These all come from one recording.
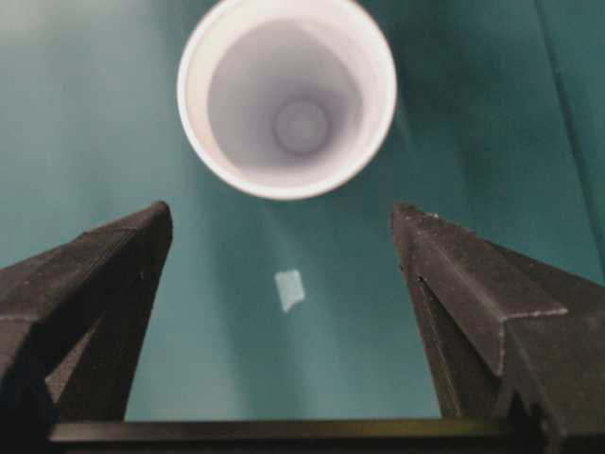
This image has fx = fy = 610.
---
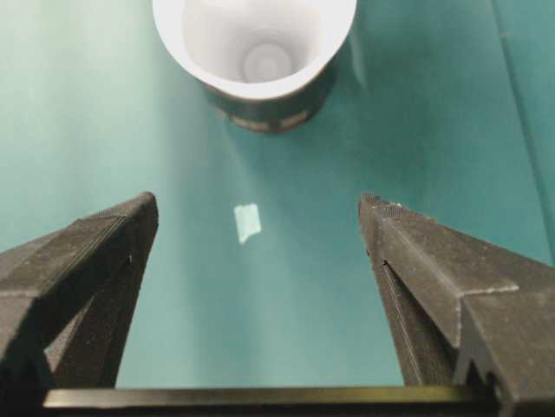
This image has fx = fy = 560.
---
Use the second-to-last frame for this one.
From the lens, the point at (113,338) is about 121 mm away.
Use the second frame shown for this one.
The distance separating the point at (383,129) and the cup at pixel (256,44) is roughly 81 mm.
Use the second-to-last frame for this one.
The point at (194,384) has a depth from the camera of 308 mm.
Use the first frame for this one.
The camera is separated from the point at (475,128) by 303 mm.
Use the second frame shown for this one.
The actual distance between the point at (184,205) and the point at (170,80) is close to 69 mm.
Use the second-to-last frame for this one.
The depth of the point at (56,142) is 313 mm.
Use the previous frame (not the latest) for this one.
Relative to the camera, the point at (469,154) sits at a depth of 303 mm.
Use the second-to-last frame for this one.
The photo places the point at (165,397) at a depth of 309 mm.
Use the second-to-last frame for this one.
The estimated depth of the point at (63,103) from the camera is 313 mm.
